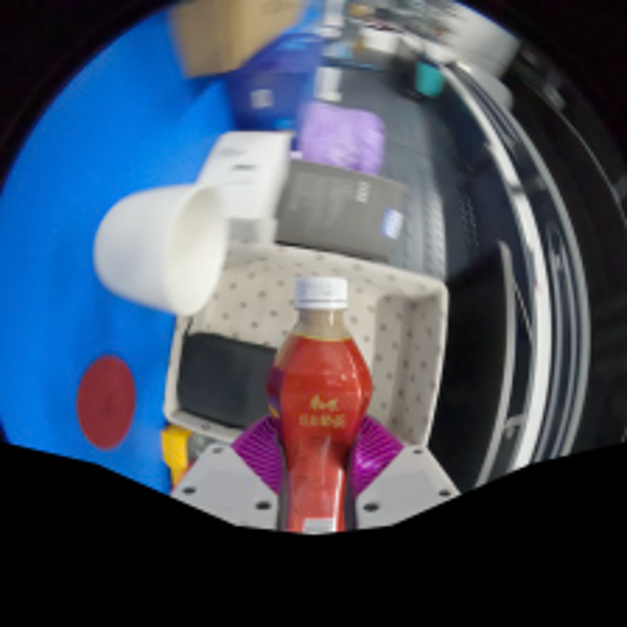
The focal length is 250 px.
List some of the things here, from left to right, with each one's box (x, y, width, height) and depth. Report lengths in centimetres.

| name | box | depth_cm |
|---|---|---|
| white cup | [92, 185, 135, 131] | 10.2 |
| yellow black object | [162, 425, 28, 62] | 23.9 |
| beige polka dot bin | [165, 244, 283, 201] | 38.0 |
| black pouch | [176, 333, 101, 95] | 27.1 |
| white box | [196, 132, 95, 112] | 25.1 |
| dark gray box | [277, 160, 132, 103] | 35.5 |
| purple package | [300, 101, 86, 75] | 36.2 |

